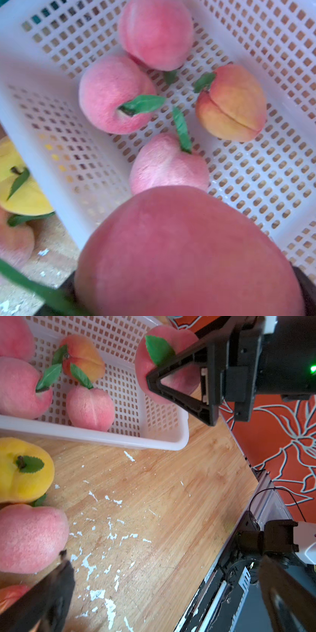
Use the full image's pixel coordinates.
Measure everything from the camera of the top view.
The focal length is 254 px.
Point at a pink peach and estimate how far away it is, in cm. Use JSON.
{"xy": [184, 269], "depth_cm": 7.1}
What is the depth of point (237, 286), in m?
0.070
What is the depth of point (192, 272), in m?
0.071
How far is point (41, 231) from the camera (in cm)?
28.2
